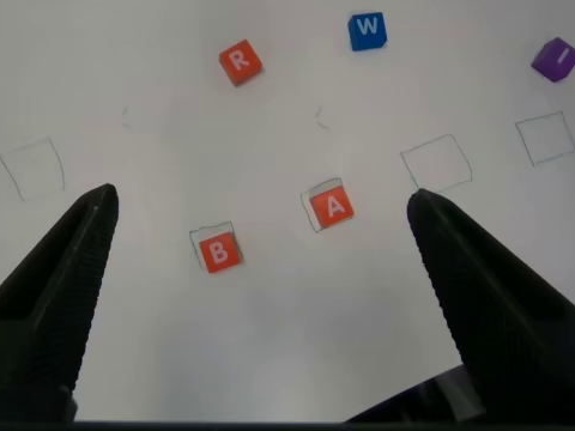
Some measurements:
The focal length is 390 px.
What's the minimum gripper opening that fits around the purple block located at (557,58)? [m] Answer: Approximately 0.034 m.
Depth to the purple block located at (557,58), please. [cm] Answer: About 37.3 cm from the camera.
